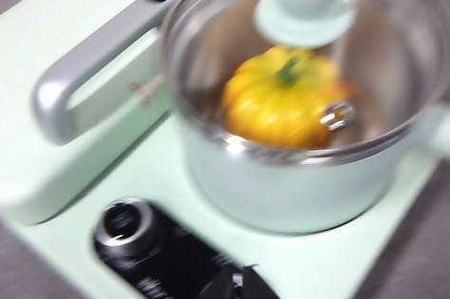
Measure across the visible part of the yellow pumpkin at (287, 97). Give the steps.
Actual size ≈ 6.5 cm
Endpoints: (231, 77), (323, 110)
Size in pixels = sqrt((323 - 231)^2 + (110 - 77)^2) = 98 px
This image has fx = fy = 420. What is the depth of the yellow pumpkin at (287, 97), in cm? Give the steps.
Depth = focal length * actual size / size in pixels = 420 * 6.5 / 98 = 27.9 cm
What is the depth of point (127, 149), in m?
0.32
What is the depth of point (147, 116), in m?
0.31
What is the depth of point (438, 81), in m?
0.22
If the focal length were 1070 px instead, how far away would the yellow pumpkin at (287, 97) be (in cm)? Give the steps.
Depth = focal length * actual size / size in pixels = 1070 * 6.5 / 98 = 71.0 cm
